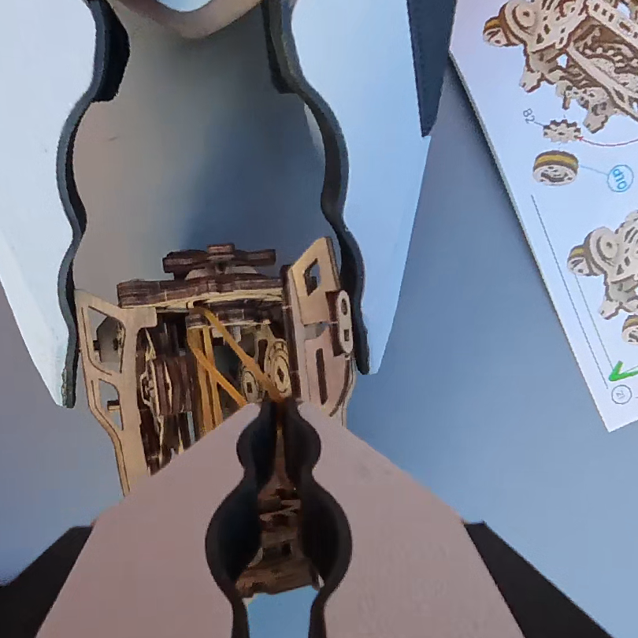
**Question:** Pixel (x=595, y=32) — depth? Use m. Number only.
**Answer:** 0.222

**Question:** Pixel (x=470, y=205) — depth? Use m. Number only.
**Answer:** 0.225

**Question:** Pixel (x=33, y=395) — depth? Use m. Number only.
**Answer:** 0.223

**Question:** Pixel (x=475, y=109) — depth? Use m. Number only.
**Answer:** 0.223

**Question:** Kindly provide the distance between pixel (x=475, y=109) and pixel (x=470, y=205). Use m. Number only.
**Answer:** 0.028

